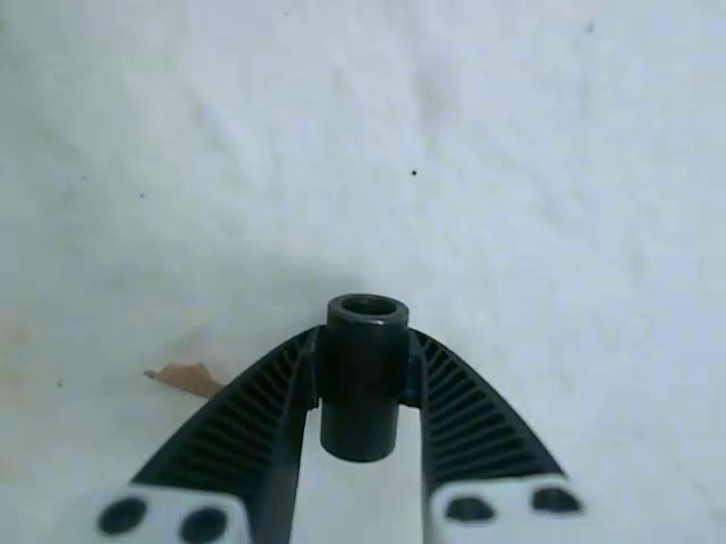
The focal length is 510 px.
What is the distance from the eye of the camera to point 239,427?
3.73 inches

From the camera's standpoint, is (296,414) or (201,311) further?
(201,311)

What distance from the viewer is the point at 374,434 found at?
0.123 m

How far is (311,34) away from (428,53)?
0.030 metres

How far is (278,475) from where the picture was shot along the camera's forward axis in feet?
0.298

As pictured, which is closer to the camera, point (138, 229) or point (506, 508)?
point (506, 508)

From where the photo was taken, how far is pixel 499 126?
13.4 centimetres

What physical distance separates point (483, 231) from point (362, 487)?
0.274 feet

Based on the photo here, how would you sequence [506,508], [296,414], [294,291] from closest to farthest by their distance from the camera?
[506,508] < [296,414] < [294,291]

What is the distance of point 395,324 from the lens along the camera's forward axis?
117 mm

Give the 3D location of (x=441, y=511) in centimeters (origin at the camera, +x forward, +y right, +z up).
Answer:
(7.4, 1.0, -3.5)

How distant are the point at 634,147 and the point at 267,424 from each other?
0.115 meters

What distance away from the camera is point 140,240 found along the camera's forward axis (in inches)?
5.39

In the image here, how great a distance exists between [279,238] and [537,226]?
70mm

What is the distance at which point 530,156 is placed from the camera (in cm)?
13.6

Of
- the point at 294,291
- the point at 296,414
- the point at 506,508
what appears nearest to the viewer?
the point at 506,508

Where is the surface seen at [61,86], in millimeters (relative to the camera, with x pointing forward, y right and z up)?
(129, -79, 47)

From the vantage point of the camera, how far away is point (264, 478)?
84 mm

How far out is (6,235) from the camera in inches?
5.34

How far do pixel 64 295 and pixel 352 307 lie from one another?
0.080 metres

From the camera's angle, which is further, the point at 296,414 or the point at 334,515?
the point at 334,515

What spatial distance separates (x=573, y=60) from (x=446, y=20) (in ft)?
0.112

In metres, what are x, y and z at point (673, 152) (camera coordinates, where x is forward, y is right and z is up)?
(0.136, 0.079, 0.032)
